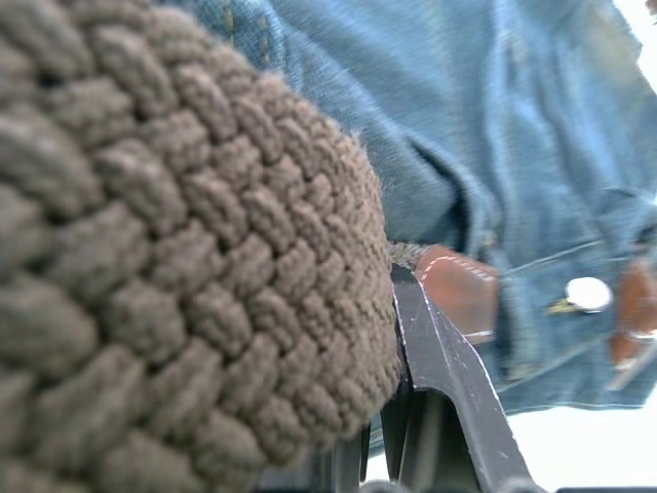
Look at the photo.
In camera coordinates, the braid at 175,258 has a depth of 43 mm.
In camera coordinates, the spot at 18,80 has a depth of 37 mm.
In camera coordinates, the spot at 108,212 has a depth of 40 mm.
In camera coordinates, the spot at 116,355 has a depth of 38 mm.
